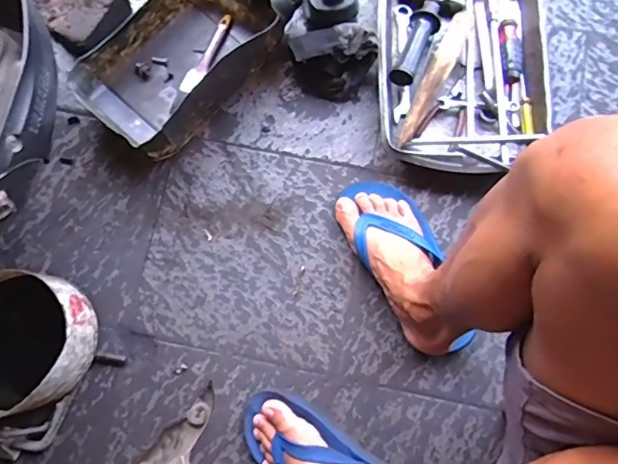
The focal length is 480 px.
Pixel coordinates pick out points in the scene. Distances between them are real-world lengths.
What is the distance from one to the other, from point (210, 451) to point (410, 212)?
420 millimetres

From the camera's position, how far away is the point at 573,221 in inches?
9.61

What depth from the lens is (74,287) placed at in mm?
659

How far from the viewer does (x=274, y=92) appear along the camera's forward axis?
727 mm

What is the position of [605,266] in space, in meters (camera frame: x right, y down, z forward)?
(0.143, 0.016, 0.232)

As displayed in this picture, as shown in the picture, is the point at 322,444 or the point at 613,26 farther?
the point at 613,26

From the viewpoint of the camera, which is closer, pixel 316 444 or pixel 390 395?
pixel 316 444

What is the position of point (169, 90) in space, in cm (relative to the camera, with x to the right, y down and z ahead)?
(-21.6, -21.9, 72.3)

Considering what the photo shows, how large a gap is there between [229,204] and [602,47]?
0.636 metres

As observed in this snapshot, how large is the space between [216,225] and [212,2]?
0.363 metres

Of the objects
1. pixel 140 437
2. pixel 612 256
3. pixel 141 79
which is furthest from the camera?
pixel 141 79

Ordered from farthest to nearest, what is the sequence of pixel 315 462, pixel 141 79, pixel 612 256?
1. pixel 141 79
2. pixel 315 462
3. pixel 612 256

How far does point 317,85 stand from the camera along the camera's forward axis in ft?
2.341

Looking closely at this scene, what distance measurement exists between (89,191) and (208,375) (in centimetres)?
31.8

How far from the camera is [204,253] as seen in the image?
69.3cm

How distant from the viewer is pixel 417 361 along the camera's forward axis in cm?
67.6

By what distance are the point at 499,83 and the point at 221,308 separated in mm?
523

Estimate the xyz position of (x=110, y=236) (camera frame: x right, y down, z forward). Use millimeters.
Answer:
(-288, 6, 692)

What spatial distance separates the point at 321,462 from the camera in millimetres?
582

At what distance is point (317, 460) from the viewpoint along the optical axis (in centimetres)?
58.3

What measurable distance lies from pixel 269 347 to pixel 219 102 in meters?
0.353

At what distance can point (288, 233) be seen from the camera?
2.294ft
